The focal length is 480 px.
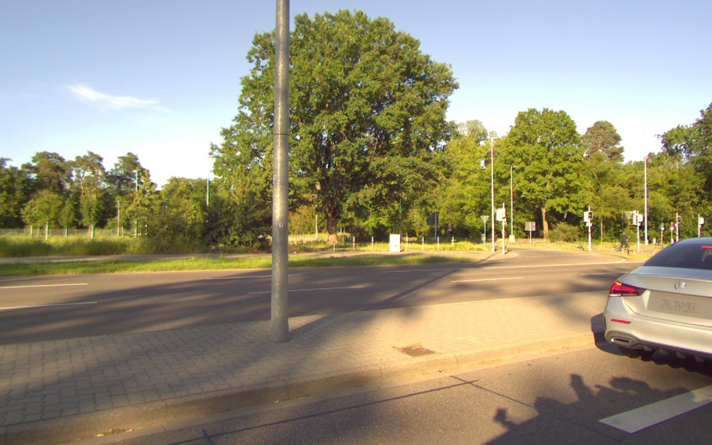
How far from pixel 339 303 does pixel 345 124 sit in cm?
3655

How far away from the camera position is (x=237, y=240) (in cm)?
2618

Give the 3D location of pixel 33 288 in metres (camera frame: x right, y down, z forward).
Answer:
(-6.80, 1.33, 9.75)

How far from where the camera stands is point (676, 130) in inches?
3232

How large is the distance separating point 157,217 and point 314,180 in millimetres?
16167

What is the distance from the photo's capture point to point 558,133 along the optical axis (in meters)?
76.0

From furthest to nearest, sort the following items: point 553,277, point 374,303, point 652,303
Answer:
point 553,277 → point 374,303 → point 652,303

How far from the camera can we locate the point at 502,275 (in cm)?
1428

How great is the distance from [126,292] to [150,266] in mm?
6421

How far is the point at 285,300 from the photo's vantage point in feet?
28.6

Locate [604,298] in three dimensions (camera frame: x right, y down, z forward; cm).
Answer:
(255, 75, 510)

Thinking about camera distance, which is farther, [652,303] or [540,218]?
[540,218]

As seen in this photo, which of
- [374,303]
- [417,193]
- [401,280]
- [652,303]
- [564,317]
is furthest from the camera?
[417,193]

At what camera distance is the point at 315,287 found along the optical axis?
35.5 ft

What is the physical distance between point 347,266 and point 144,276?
22.6 ft

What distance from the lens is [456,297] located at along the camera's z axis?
9.67 metres

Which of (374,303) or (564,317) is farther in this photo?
(374,303)

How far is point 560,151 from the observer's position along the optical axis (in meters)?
76.2

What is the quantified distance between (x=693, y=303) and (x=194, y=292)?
813 cm

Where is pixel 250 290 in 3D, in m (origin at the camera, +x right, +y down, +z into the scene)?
(-2.24, 1.38, 10.02)

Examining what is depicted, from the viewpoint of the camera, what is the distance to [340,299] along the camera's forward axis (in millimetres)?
9079

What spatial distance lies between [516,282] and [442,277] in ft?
6.47

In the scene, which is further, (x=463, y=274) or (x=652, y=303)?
(x=463, y=274)
